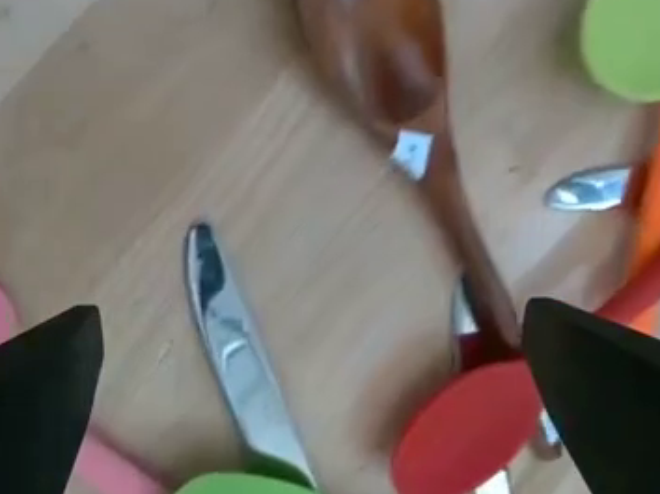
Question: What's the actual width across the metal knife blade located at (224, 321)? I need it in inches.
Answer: 0.6 in

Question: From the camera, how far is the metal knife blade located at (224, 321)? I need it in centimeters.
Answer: 17.4 cm

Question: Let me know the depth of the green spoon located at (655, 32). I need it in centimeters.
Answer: 19.7 cm

